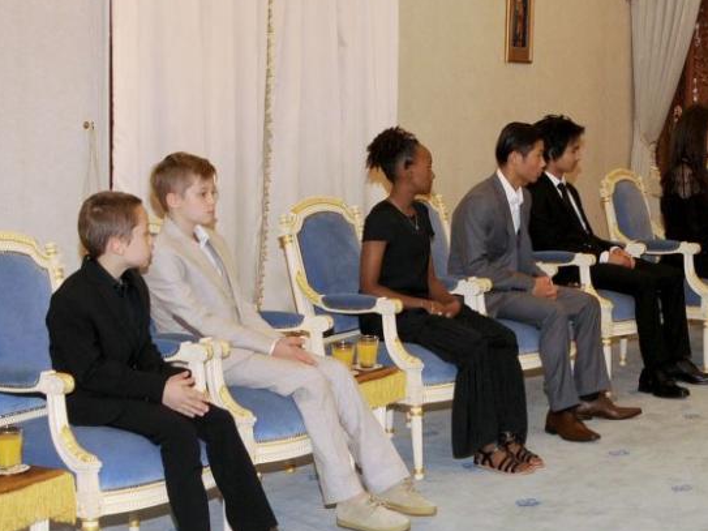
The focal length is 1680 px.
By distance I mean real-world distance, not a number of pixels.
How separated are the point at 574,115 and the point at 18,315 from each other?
23.5 ft

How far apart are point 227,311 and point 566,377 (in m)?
2.09

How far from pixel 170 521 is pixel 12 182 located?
1554mm

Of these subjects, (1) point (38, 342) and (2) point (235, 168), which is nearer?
(1) point (38, 342)

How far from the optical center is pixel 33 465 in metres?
5.42

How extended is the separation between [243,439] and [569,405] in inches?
95.2

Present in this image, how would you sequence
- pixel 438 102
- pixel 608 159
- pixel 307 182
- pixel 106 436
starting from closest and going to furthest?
1. pixel 106 436
2. pixel 307 182
3. pixel 438 102
4. pixel 608 159

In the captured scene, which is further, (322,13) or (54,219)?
(322,13)

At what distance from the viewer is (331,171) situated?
29.1 feet

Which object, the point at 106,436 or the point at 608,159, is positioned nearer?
the point at 106,436

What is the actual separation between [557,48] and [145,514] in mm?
6431

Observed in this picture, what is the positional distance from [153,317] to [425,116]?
13.4 feet

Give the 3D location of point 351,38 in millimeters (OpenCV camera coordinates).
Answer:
(-11, -1202, 8982)

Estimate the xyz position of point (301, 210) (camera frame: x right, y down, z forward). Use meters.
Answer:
(-0.23, -0.24, 7.56)

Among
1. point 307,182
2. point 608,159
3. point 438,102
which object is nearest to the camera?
point 307,182

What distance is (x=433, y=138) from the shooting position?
1024 cm

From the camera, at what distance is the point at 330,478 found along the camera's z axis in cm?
619

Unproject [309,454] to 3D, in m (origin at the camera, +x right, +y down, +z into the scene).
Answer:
(-0.16, 0.70, 6.23)

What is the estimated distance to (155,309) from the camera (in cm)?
636

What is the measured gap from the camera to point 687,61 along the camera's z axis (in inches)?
532

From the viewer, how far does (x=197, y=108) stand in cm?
782

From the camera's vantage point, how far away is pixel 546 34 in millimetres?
11838

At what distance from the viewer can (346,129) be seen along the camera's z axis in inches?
353
